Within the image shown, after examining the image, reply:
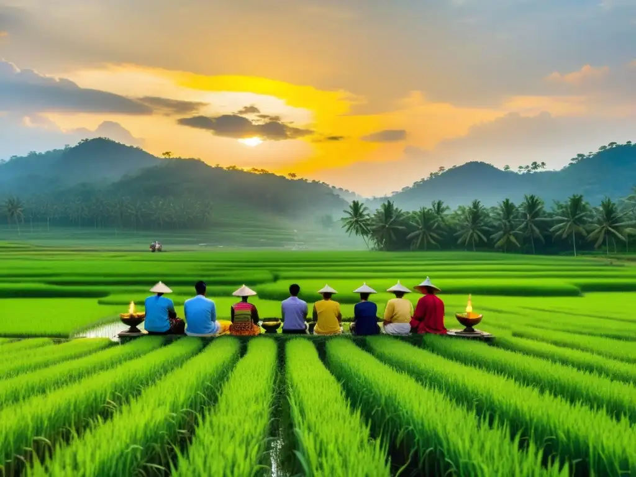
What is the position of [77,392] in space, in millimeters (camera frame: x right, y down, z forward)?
(-3202, 2051, 5895)

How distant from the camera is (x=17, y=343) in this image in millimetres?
11680

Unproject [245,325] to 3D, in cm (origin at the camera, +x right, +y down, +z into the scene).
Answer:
(-191, 230, 1166)

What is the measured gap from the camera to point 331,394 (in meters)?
5.91

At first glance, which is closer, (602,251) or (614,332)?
(614,332)

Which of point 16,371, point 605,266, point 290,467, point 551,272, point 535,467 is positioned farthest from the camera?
point 605,266

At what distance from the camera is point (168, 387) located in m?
6.05

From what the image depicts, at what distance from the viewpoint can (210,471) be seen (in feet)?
11.7

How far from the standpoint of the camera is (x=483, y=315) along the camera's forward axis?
1723 cm

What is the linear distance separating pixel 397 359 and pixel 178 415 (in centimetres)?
501

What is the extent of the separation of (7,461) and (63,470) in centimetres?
83

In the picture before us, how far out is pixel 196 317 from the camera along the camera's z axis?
11422 millimetres

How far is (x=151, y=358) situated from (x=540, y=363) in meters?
7.35

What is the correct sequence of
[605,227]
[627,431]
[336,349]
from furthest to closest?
[605,227], [336,349], [627,431]

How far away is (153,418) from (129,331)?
8.30 metres

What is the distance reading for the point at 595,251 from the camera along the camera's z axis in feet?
244

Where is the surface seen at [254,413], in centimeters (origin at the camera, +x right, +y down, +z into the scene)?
(-71, 198, 499)

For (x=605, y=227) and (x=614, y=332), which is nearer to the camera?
(x=614, y=332)

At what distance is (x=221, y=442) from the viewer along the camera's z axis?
13.5ft

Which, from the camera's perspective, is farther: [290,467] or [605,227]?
[605,227]

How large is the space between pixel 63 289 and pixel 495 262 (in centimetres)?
4138

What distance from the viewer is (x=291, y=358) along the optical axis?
28.6ft

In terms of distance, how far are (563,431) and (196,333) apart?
30.2ft
